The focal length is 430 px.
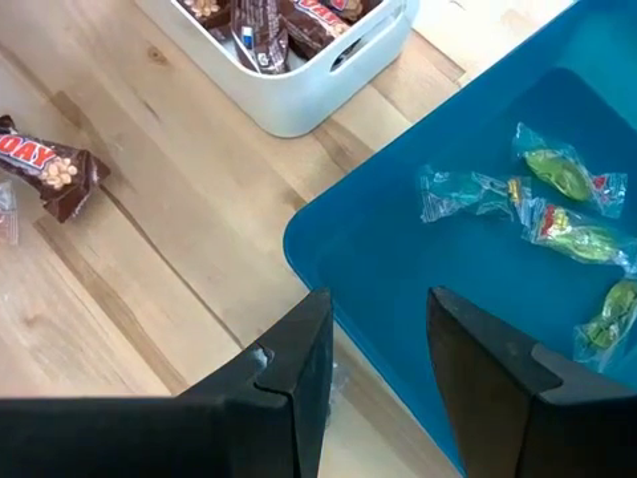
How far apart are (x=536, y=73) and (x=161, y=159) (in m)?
0.253

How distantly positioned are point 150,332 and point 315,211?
0.126 meters

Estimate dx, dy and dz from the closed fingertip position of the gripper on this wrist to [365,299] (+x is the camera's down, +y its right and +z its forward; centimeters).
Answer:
(1.8, 1.0, 14.8)

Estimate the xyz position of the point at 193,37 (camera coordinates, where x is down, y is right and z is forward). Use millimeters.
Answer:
(-108, -67, 236)

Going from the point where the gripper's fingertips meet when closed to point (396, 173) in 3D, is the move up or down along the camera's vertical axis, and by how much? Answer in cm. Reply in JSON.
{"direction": "up", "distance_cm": 5.6}

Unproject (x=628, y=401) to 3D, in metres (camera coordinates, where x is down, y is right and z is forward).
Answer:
(0.017, 0.033, 0.043)

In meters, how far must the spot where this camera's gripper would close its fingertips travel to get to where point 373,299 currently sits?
0.149

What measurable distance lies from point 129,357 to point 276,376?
8.65 inches

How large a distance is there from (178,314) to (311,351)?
0.205 m

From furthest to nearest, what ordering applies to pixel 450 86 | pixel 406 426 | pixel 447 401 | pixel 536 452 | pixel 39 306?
pixel 450 86 → pixel 39 306 → pixel 406 426 → pixel 447 401 → pixel 536 452

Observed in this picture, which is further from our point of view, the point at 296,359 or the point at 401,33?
the point at 401,33

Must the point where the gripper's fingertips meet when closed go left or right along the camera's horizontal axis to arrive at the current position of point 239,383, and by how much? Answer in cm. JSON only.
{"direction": "left", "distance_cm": 3.0}

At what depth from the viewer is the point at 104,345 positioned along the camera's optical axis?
255 millimetres

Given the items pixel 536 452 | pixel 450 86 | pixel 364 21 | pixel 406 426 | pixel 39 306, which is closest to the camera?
pixel 536 452

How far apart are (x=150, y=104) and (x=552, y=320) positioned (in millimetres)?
289

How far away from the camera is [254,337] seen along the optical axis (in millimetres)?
254

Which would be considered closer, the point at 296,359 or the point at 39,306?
the point at 296,359

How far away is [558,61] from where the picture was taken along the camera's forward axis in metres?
0.284

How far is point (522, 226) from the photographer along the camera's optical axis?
259mm

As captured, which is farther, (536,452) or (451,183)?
(451,183)

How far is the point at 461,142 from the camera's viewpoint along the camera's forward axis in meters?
0.273

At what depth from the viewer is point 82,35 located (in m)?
0.305

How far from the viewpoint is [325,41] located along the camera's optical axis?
26.7cm

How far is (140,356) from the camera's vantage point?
0.253 m

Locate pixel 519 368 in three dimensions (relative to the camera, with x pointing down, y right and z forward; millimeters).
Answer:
(20, 31, 65)

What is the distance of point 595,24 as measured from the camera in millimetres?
256

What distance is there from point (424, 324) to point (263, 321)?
9.4 cm
